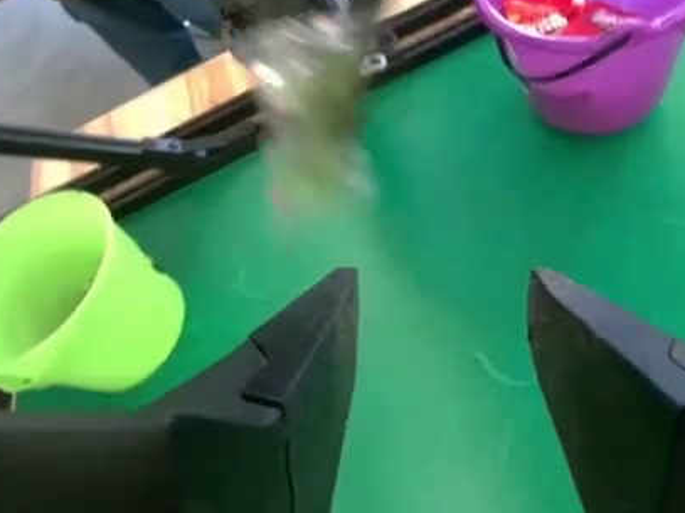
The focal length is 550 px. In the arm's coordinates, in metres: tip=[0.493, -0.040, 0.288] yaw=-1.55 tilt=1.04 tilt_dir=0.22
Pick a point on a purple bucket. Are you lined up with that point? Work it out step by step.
Purple bucket: at (596, 88)
Spot straight below the gripper: (572, 511)
Error right in the image ≈ 0.067 m
Error up in the image ≈ 0.246 m
Image right, in the arm's axes = (cos(yaw), sin(yaw)) = (cos(-1.55), sin(-1.55)) = (0.021, -1.000)
Image up, in the arm's axes = (-sin(yaw), cos(yaw)) = (1.000, 0.021)
Move = error right × image right + error up × image up = 0.067 × (0.021, -1.000) + 0.246 × (1.000, 0.021) = (0.247, -0.062) m
New position = tip + move = (0.493, -0.040) + (0.247, -0.062) = (0.740, -0.102) m
Length of the move = √(0.247² + (-0.062)²) = 0.255 m
Lined up (within 0.02 m)? 0.255 ≥ 0.02, so no
